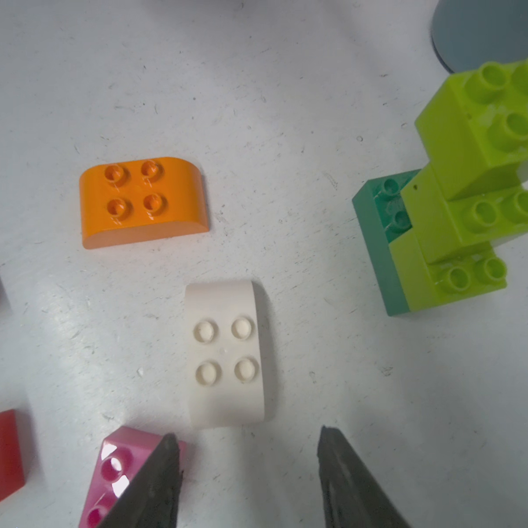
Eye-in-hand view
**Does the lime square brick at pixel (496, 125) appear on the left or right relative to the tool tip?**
right

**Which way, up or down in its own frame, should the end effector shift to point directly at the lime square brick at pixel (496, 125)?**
up

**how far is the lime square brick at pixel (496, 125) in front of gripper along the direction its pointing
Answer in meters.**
0.032

